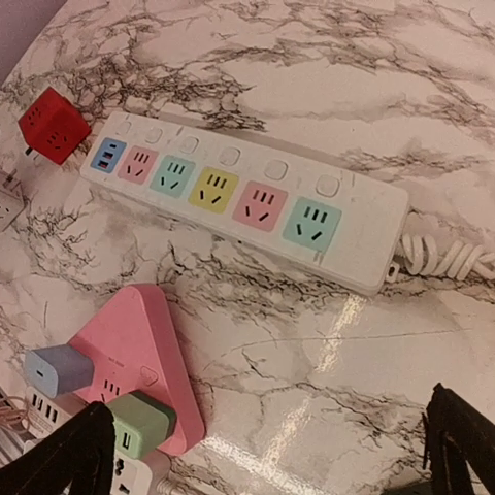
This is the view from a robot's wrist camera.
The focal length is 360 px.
If the camera stays put, does the red cube plug need to go right or left to end up horizontally centred? Right.
From the gripper's fingertips, is the white power strip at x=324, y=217 at most 8 centimeters away in a straight line? No.
The red cube plug doesn't move. Which direction in the frame, up or down, does the white power strip have to travel to reach it? Up.
